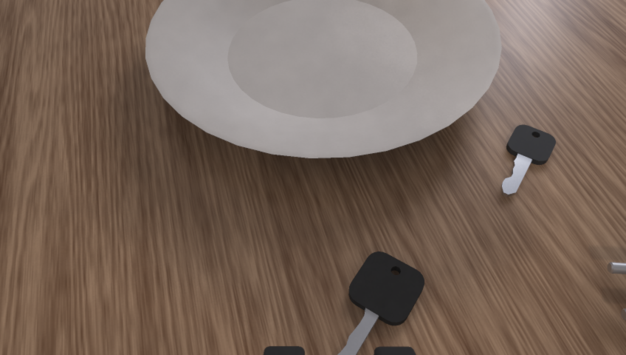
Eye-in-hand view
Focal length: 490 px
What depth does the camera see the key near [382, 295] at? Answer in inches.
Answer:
7.8 inches
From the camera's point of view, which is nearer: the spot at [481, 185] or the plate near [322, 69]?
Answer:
The spot at [481, 185]
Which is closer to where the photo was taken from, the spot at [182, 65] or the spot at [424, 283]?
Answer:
The spot at [424, 283]
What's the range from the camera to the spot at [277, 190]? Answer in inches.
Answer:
9.2 inches
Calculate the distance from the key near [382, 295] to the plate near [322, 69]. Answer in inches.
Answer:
5.4 inches
